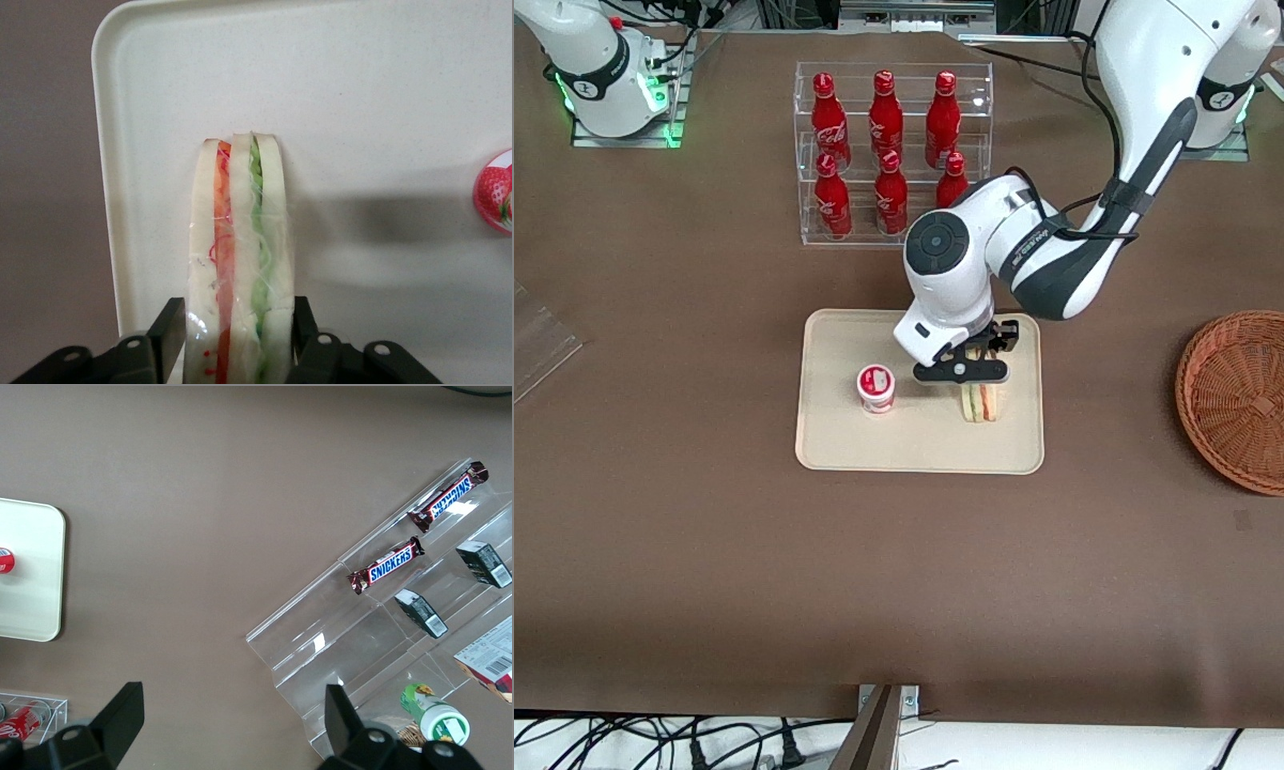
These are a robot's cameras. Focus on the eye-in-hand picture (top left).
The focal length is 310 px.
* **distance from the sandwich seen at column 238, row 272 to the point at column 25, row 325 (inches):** 9.3
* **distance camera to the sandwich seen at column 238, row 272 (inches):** 5.3
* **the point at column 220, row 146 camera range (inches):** 7.0
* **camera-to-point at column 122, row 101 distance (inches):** 8.1
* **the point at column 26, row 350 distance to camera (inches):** 10.3
